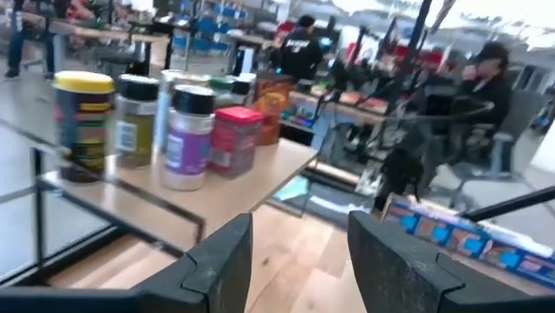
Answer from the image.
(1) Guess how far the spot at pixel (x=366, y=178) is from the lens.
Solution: approx. 0.919 meters
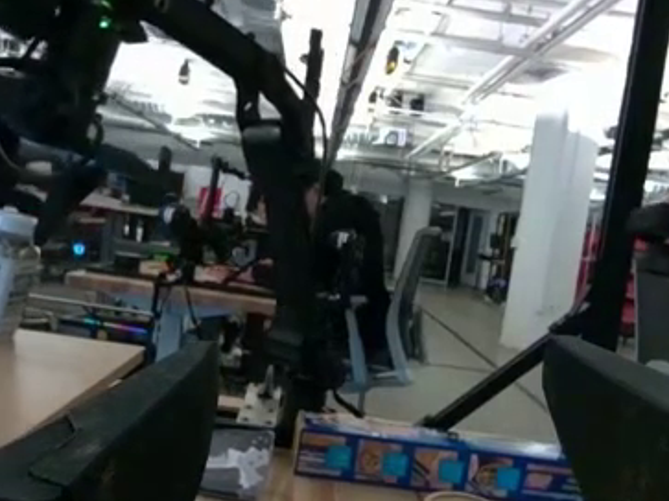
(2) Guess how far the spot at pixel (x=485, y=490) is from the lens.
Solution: approx. 0.689 meters
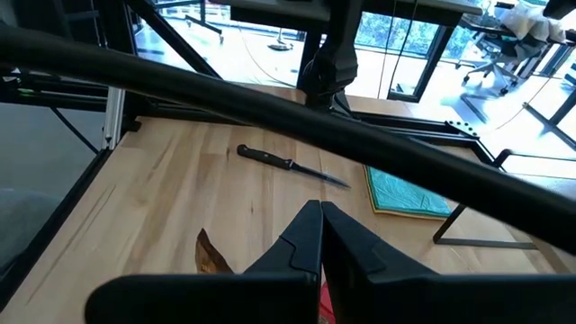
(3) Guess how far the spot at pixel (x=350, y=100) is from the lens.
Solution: approx. 0.729 meters
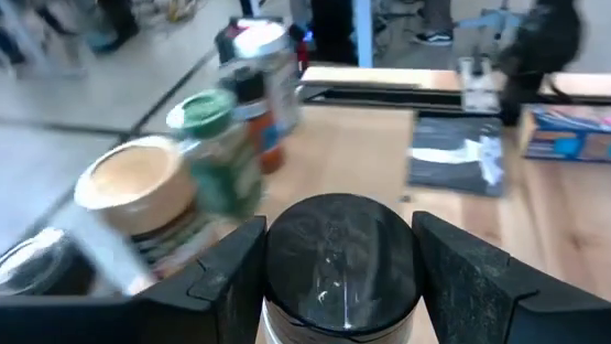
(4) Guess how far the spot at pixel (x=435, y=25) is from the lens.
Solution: approx. 2.345 meters
